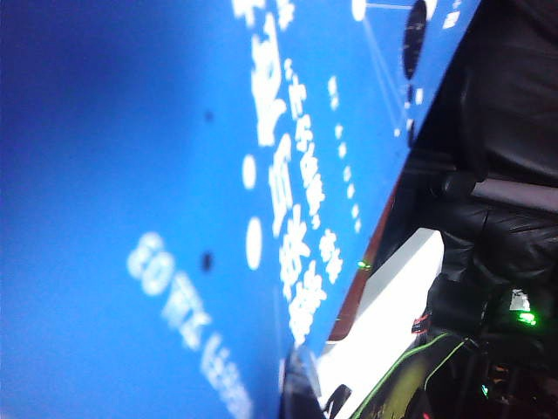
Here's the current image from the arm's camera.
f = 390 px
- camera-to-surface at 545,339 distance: 40.3 cm
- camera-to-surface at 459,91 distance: 111.4 cm
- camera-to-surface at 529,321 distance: 40.4 cm
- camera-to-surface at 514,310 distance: 41.1 cm
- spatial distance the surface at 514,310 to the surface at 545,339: 3.9 cm
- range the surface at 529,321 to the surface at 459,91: 87.1 cm
